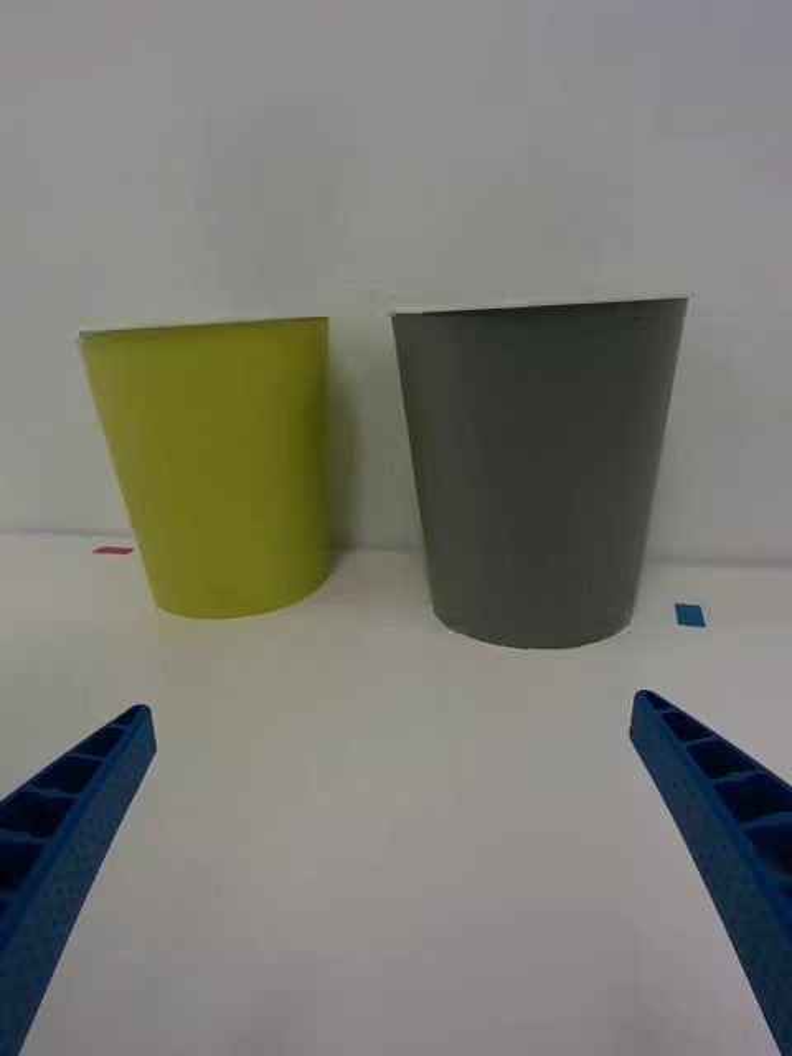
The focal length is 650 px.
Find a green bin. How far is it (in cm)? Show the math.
Location: (215, 471)
Endpoints: (116, 477), (326, 464)
Size in the image = sqrt((326 - 116)**2 + (477 - 464)**2) = 210 px
Physical size ~ 16.7 cm
Depth = focal length * physical size / size in the image = 650 * 16.7 / 210 = 51.7 cm
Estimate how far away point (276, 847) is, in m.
0.292
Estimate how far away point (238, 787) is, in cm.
33.0
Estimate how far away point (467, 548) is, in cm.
44.2
